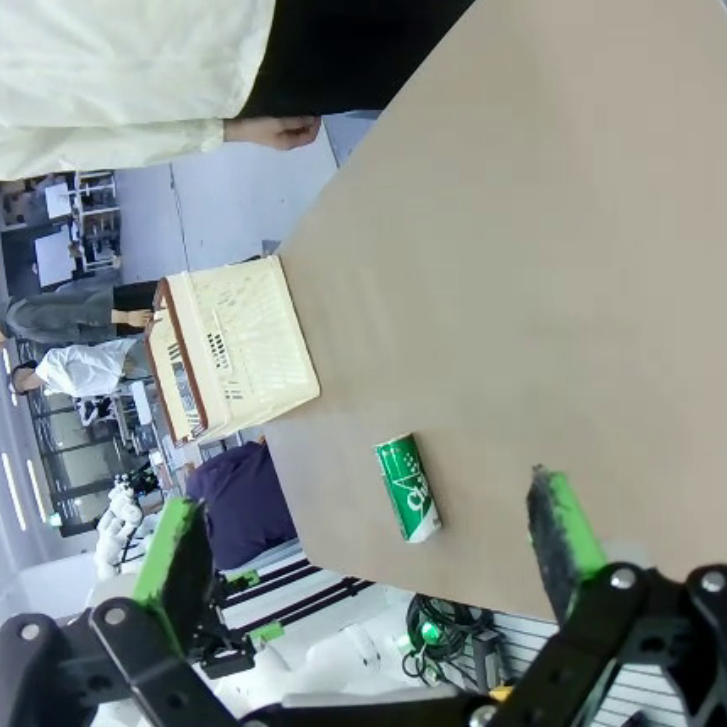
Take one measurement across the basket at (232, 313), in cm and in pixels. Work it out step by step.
Physical span ≈ 26.4 cm
Opposite edges: (207, 270), (250, 425)
Span in the image = √((250 - 207)² + (425 - 270)²) = 161 px
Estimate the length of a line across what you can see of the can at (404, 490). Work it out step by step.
Physical span ≈ 5.3 cm
Opposite edges: (388, 496), (429, 483)
Span in the image = √((429 - 388)² + (496 - 483)²) = 43 px
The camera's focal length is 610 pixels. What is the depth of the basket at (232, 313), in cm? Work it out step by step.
Depth = focal length × physical span / span in the image = 610 × 26.4 / 161 = 100.0 cm
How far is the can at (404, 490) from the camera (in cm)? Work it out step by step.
Depth = focal length × physical span / span in the image = 610 × 5.3 / 43 = 75.2 cm
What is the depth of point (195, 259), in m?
5.334
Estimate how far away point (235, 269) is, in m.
0.995
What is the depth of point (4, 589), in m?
4.384
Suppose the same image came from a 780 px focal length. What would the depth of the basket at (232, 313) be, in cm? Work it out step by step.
Depth = focal length × physical span / span in the image = 780 × 26.4 / 161 = 127.9 cm
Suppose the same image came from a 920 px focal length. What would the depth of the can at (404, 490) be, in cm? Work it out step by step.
Depth = focal length × physical span / span in the image = 920 × 5.3 / 43 = 113.4 cm
